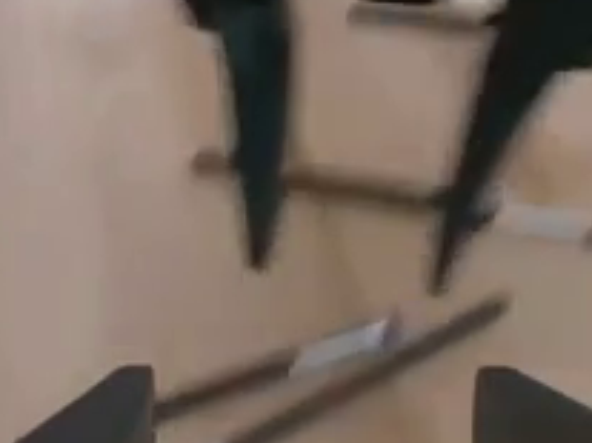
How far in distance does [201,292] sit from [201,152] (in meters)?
0.063

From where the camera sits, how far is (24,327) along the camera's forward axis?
0.900 feet

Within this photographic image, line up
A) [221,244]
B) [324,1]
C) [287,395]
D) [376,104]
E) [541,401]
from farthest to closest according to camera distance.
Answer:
1. [324,1]
2. [376,104]
3. [221,244]
4. [287,395]
5. [541,401]

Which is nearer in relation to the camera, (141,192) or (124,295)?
(124,295)

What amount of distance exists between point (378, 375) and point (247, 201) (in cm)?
9.5

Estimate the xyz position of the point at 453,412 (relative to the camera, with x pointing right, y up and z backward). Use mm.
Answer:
(45, -55, -269)

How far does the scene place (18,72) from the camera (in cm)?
35.1

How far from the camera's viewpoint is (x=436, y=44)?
1.260 feet

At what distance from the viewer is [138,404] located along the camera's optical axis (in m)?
0.091

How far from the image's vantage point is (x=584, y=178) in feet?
1.112

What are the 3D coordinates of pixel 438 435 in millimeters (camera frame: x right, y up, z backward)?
(40, -60, -263)

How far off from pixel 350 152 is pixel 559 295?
88 mm

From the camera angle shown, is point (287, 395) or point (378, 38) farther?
point (378, 38)

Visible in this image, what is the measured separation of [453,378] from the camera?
0.276m

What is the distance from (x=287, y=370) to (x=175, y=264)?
0.171 feet

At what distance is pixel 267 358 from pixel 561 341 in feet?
0.299

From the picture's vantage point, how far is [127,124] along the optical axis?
337 mm

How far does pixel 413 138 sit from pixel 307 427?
128 mm

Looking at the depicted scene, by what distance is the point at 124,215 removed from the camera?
30.8 centimetres

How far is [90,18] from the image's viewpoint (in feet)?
1.235

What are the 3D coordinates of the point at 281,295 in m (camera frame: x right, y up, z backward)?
(-0.005, -0.023, -0.291)

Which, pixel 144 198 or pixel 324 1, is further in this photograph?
pixel 324 1

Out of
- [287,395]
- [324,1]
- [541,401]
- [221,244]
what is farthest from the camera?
[324,1]
